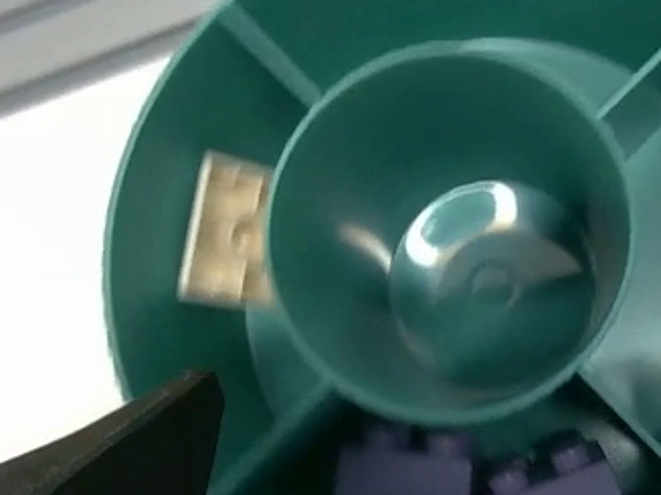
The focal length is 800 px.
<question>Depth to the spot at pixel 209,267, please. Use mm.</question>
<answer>192 mm</answer>
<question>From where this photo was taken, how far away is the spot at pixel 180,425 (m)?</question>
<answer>0.133 m</answer>
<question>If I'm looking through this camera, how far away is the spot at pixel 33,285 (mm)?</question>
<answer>285 mm</answer>
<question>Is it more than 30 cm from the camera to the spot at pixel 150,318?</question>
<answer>no</answer>
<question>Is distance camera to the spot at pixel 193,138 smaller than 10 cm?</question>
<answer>no</answer>
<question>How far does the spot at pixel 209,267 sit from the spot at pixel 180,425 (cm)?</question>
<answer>6.4 cm</answer>
